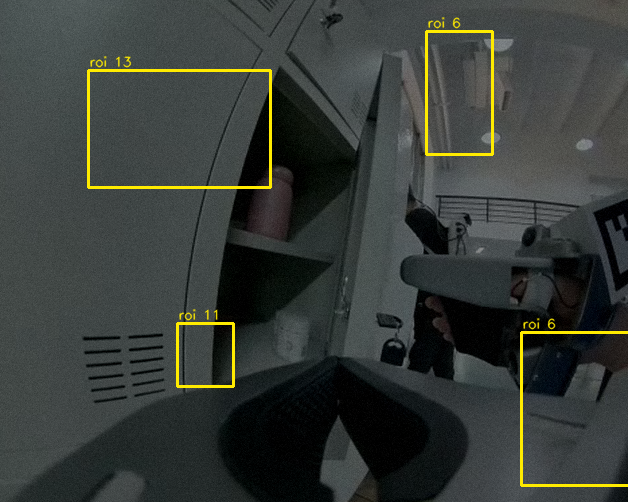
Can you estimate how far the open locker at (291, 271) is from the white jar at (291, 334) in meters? about 0.182 m
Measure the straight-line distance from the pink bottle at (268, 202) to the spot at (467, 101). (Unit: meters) about 6.064 m
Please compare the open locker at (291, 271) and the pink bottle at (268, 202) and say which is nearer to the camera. the pink bottle
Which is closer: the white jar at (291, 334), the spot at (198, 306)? the spot at (198, 306)
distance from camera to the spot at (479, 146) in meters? about 4.723 m
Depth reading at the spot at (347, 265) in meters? about 0.409 m
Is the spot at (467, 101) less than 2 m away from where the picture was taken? nope
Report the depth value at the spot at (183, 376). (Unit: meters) about 0.165 m
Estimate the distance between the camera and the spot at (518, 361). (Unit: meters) about 0.098 m
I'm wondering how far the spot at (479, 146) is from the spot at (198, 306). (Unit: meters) about 7.656 m
